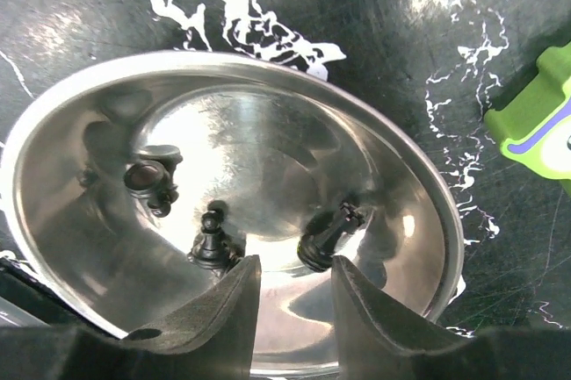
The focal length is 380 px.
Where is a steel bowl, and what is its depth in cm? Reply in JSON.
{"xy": [289, 148], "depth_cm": 13.4}
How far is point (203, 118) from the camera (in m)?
0.13
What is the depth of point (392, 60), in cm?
11.1
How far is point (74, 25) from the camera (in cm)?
11.3
